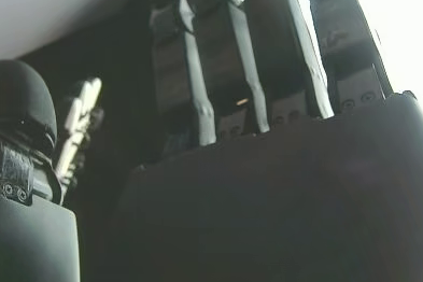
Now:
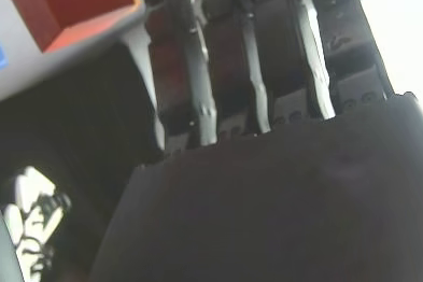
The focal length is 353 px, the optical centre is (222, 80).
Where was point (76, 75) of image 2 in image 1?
[101, 28]
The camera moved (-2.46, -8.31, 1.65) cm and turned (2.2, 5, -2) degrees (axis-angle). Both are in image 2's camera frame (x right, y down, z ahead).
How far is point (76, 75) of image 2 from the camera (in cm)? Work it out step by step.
Same point in image 1: (101, 28)
Lens distortion: small
Corrected for the turn = (101, 28) rotated by (-2.2, -5, 2) degrees = (68, 35)
Shift in y = 35 - 75 = -40 px
Pixels from centre = 35 - 80 = -45 px
Depth = (focal length · move down - pixels from centre · move ahead) / shift = (353 · (-8.31) - (-45) · 1.65) / (-40) = (-2933.43 - (-74.25)) / (-40) = -2859.18 / (-40) = 71.5 cm
